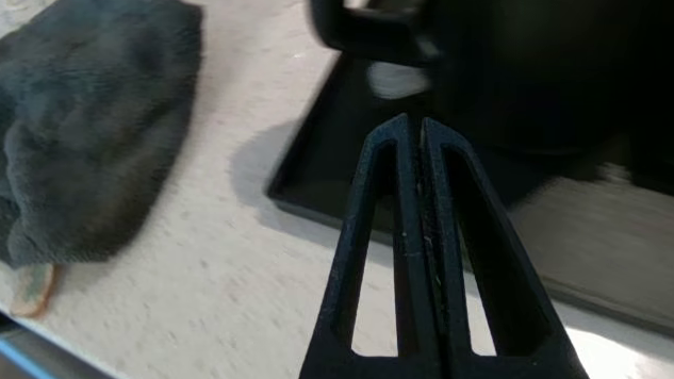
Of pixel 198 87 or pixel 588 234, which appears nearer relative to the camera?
pixel 588 234

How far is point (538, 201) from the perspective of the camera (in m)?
0.351

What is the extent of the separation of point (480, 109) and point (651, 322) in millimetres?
130

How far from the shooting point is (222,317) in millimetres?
338

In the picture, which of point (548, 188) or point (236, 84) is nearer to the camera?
point (548, 188)

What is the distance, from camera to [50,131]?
0.368 meters

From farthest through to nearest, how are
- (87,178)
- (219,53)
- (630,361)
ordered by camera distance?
(219,53), (87,178), (630,361)

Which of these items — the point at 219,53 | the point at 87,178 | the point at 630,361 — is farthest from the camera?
the point at 219,53

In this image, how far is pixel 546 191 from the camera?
0.353 meters

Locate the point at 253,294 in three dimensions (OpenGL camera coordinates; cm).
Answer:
(-4.1, -5.2, -34.4)

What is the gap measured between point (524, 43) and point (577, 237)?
0.334ft

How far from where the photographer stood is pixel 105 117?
1.217 ft

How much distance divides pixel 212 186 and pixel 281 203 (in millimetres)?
47

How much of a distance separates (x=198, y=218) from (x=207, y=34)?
0.129 meters

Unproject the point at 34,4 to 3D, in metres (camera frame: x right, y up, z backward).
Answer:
(-0.197, 0.121, -0.451)

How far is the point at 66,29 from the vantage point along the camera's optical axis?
0.398m

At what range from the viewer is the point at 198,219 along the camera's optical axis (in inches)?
14.36

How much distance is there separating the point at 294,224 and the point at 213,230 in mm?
42

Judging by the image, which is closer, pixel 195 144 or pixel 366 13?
pixel 366 13

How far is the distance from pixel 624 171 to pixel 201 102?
237mm

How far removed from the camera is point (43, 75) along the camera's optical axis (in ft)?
1.208

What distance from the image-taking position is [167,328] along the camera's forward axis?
1.105 ft

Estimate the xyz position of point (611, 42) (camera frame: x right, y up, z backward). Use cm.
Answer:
(12.3, 6.6, -30.4)
